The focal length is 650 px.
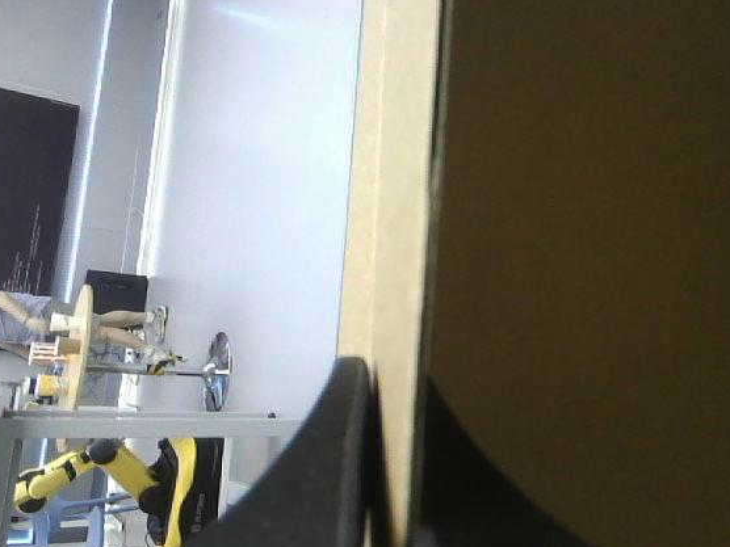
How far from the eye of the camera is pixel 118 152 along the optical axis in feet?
11.35

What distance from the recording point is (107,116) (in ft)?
11.28

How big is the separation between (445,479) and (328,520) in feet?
0.05

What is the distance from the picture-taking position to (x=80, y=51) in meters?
3.41

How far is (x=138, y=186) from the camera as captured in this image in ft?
11.52

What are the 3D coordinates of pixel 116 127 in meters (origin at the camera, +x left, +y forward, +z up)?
(1.316, 3.457, 0.775)

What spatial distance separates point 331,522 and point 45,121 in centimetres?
370.1

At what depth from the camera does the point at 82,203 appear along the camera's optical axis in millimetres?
3381

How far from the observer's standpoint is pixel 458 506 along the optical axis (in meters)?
0.07

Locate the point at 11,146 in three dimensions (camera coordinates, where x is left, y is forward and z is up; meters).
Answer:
(1.737, 3.238, 0.630)

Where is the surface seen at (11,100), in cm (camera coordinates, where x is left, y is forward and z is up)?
(174.6, 324.4, 86.1)

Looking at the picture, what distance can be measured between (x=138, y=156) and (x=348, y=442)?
3.68 meters

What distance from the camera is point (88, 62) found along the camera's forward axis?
11.238 ft

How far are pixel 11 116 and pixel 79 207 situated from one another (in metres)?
0.54

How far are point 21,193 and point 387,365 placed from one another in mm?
3608

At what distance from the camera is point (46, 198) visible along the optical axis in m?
3.30

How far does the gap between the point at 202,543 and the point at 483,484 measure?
3.2 cm

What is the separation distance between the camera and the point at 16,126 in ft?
10.66
